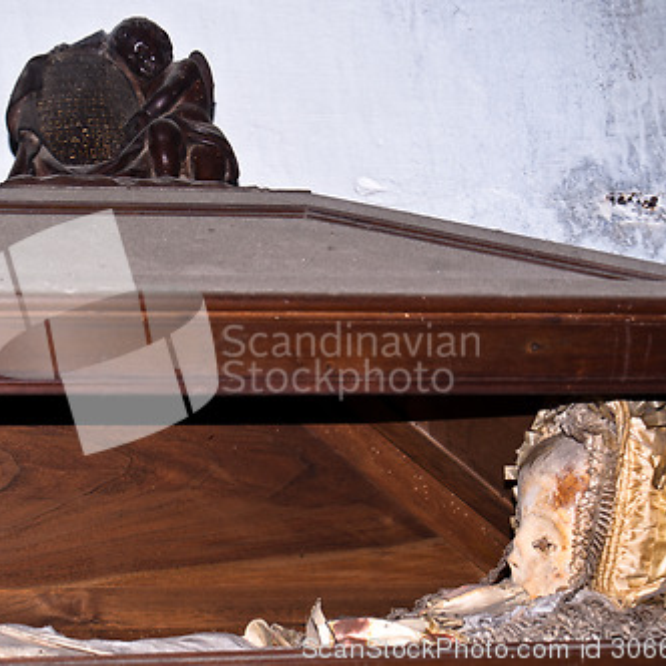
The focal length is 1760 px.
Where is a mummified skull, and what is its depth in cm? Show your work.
Pixel: (548, 516)
Opposite edges: (534, 596), (562, 438)
Size in pixels = √((562 - 534)² + (596 - 438)²) = 160 px
Real size ≈ 16.8 cm
Distance = focal length × real size / size in pixels = 1760 × 16.8 / 160 = 184.8 cm
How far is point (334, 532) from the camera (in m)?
2.236
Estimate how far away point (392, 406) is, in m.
2.192
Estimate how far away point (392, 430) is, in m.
2.205
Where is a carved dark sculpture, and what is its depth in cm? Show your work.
Pixel: (119, 111)
Opposite edges: (9, 105), (211, 117)
Size in pixels = √((211 - 9)² + (117 - 105)²) = 202 px
Real size ≈ 25.7 cm
Distance = focal length × real size / size in pixels = 1760 × 25.7 / 202 = 223.9 cm
